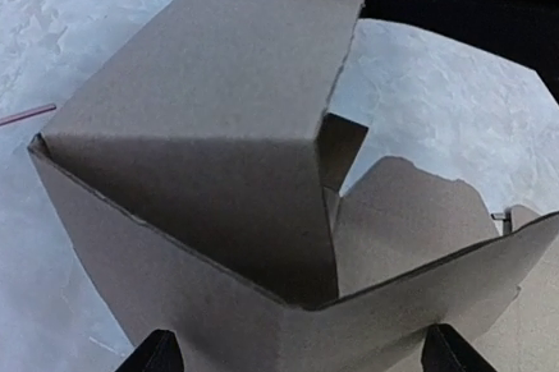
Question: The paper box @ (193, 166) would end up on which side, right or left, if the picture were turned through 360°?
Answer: left

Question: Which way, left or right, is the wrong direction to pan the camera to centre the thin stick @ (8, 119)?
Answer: right

